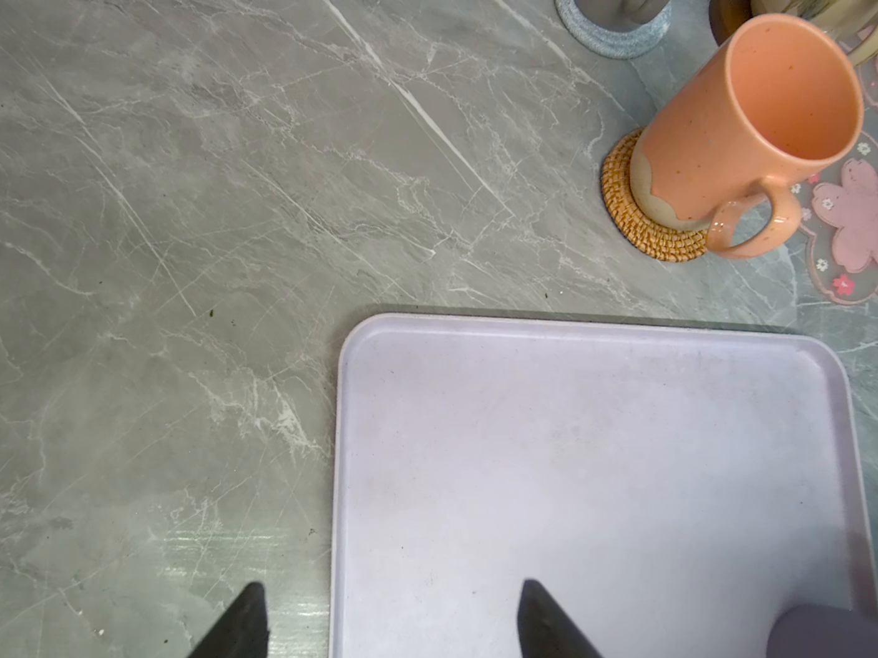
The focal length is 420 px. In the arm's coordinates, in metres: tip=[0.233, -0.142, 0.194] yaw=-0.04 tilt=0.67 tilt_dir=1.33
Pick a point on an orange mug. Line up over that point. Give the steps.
Orange mug: at (727, 118)
Spot straight below the gripper: (353, 506)
Offset right in the image ≈ 0.202 m
Offset up in the image ≈ 0.205 m
Image right, in the arm's axes = (cos(yaw), sin(yaw)) = (cos(-0.04), sin(-0.04)) = (0.999, -0.040)
Image up, in the arm's axes = (-sin(yaw), cos(yaw)) = (0.040, 0.999)
Move = offset right × image right + offset up × image up = 0.202 × (0.999, -0.040) + 0.205 × (0.040, 0.999) = (0.210, 0.197) m
Goal = tip + move = (0.233, -0.142) + (0.210, 0.197) = (0.443, 0.055) m
Distance to move = √(0.210² + 0.197²) = 0.288 m
Already lined up (within 0.02 m)? 0.288 ≥ 0.02, so no
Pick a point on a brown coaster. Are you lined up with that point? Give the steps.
Brown coaster: at (668, 245)
Spot straight below the gripper: (353, 506)
Offset right in the image ≈ 0.238 m
Offset up in the image ≈ 0.178 m
Image right, in the arm's axes = (cos(yaw), sin(yaw)) = (cos(-0.04), sin(-0.04)) = (0.999, -0.040)
Image up, in the arm's axes = (-sin(yaw), cos(yaw)) = (0.040, 0.999)
Move = offset right × image right + offset up × image up = 0.238 × (0.999, -0.040) + 0.178 × (0.040, 0.999) = (0.245, 0.168) m
Goal = tip + move = (0.233, -0.142) + (0.245, 0.168) = (0.478, 0.026) m
Distance to move = √(0.245² + 0.168²) = 0.297 m
Lined up (within 0.02 m)? 0.297 ≥ 0.02, so no
